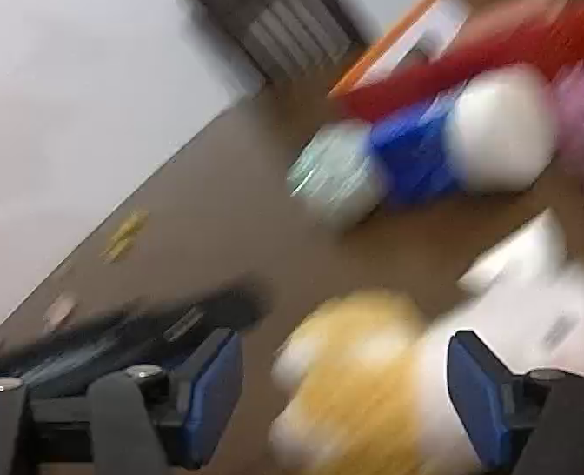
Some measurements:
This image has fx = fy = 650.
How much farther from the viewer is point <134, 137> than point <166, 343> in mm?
805
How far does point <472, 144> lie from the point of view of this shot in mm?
331
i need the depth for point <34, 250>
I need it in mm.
870
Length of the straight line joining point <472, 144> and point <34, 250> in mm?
714
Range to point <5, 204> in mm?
845
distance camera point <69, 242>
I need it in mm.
911
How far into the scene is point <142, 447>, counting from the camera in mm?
78
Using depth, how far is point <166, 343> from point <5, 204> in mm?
741
